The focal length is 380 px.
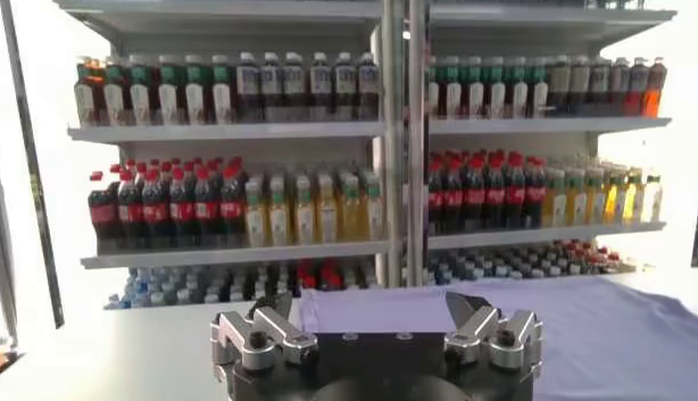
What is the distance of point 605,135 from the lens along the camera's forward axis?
5.134 ft

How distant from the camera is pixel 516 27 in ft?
4.20

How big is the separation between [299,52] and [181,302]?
36.68 inches

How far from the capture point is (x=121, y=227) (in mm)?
1068

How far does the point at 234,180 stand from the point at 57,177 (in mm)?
925

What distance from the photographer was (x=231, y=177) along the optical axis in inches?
43.38

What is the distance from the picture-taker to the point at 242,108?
1091mm

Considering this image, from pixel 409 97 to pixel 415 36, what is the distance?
0.16 metres

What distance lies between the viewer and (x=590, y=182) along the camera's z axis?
1242mm

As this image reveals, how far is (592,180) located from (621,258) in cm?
32.1

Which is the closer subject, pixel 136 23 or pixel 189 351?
pixel 189 351

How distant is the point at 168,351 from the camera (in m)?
0.46

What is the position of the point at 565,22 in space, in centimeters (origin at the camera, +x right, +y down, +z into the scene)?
(70.3, -57.8, 122.1)

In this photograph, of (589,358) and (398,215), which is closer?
(589,358)

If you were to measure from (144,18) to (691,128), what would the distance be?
1.79 meters

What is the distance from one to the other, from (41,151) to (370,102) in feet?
4.29

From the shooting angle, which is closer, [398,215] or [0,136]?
[398,215]

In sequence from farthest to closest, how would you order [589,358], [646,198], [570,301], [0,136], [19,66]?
[0,136] > [646,198] > [19,66] > [570,301] > [589,358]

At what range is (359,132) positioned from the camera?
3.681 feet

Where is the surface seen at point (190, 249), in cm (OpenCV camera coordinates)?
(-46.2, 14.2, 108.4)

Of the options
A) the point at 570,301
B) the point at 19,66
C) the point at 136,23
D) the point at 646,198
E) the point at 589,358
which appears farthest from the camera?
the point at 646,198

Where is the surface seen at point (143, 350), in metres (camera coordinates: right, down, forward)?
(-0.256, 0.187, 0.459)

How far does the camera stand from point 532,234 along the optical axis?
122.3 cm
